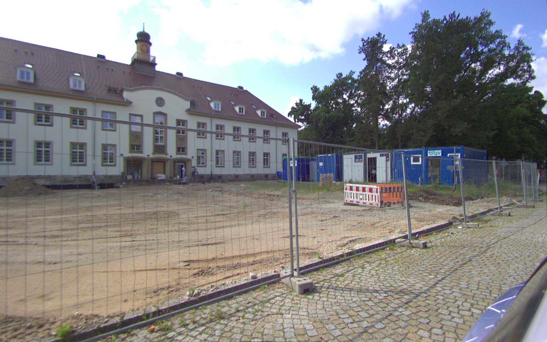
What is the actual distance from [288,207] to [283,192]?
22.9 feet

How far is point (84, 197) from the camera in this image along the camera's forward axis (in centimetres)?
2055

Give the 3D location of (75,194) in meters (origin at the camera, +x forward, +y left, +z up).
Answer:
(23.08, 15.88, -2.09)

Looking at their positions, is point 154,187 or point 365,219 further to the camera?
point 154,187

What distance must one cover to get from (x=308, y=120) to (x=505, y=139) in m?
43.1

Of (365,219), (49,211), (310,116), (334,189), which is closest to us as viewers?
(365,219)

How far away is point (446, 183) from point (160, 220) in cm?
1871

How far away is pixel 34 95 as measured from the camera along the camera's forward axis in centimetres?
2894

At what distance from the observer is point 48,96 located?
29.7 m

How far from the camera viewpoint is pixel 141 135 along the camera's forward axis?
35.3 m

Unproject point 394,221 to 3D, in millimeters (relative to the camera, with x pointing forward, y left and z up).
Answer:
(10143, -4476, -1838)

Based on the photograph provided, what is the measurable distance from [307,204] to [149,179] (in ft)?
84.1

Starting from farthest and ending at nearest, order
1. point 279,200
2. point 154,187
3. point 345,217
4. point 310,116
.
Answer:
1. point 310,116
2. point 154,187
3. point 279,200
4. point 345,217

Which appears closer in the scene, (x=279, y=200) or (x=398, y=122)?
(x=279, y=200)

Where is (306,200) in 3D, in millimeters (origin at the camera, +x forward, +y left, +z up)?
(18087, -2329, -2022)

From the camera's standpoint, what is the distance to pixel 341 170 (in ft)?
91.0

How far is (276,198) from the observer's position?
2070 centimetres

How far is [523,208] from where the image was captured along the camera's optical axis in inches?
465

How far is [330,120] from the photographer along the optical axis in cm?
6649

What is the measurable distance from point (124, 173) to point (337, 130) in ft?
171

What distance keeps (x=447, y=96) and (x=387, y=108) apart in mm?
11579

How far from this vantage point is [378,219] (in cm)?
1061

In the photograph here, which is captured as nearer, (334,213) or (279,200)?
(334,213)
